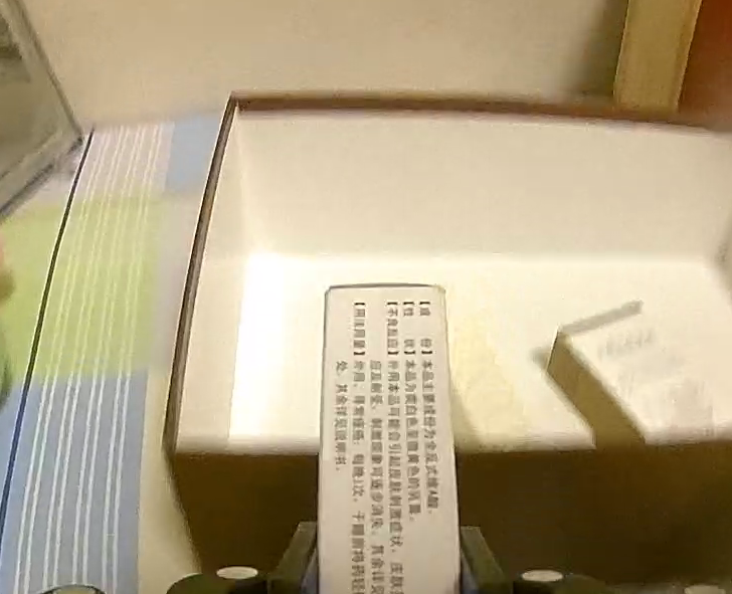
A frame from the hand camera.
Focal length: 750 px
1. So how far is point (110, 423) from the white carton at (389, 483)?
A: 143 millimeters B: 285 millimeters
B
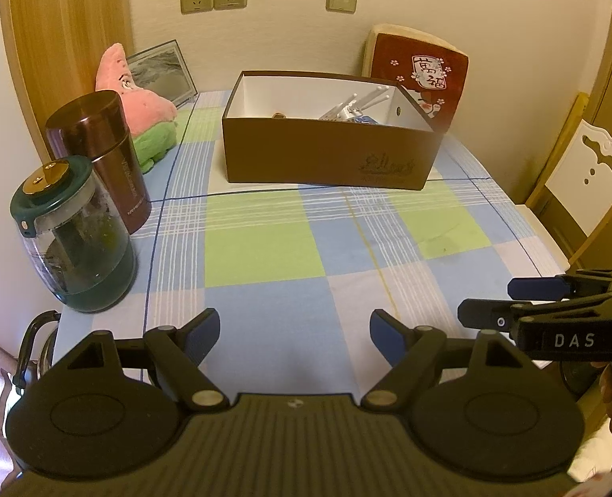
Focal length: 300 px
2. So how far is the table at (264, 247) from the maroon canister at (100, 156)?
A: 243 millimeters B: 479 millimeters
A
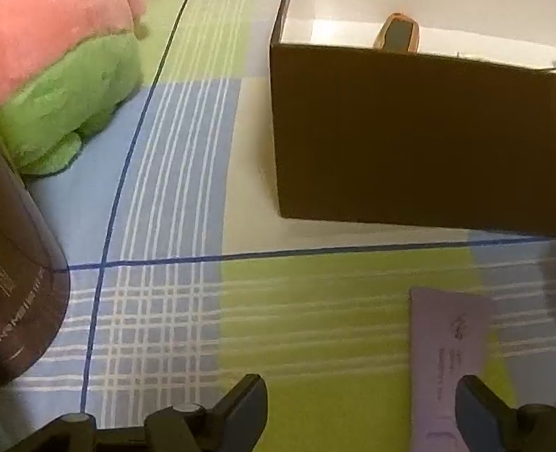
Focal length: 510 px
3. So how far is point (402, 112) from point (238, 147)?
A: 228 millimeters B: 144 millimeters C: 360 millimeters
B
